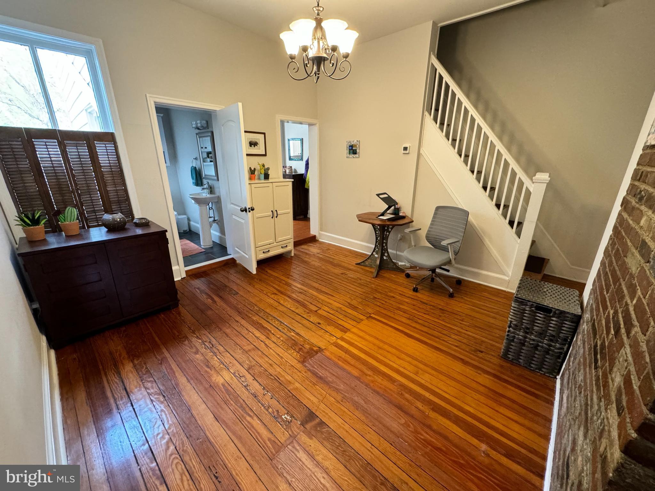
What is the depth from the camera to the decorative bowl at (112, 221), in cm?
261.3
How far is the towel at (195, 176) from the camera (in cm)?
444.9
